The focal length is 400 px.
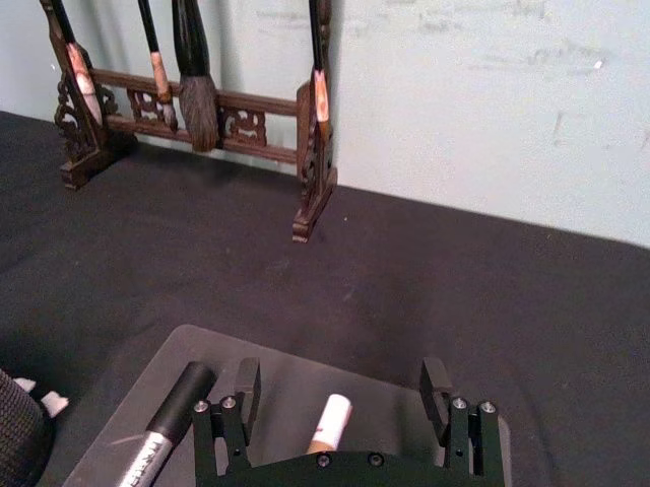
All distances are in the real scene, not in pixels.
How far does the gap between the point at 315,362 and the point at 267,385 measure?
0.034m

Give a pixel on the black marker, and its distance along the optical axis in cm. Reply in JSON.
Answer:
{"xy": [168, 431], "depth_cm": 21.8}

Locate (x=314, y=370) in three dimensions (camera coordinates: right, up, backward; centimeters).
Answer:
(-0.6, -8.4, -26.3)

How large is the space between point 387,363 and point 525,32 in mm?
256

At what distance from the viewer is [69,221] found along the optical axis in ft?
1.220

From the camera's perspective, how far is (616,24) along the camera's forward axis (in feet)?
0.875

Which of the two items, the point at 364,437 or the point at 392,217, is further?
the point at 392,217

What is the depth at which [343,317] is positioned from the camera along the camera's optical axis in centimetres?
29.6

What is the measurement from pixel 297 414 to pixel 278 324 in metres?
0.069

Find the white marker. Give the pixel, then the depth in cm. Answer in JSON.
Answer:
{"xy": [327, 424], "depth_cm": 22.2}

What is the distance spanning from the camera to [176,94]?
358 millimetres

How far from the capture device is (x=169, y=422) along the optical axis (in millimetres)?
221

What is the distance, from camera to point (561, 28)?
27.8cm

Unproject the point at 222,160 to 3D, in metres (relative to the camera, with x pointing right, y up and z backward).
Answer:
(-0.114, 0.095, -0.457)

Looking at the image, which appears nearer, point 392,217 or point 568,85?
point 568,85

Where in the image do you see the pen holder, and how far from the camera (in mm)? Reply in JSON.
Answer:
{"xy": [15, 427], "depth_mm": 200}

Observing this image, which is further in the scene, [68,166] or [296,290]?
[68,166]

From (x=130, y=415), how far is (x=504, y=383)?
0.770 ft

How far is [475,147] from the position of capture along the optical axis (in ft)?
1.152

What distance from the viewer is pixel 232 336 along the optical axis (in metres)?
0.282
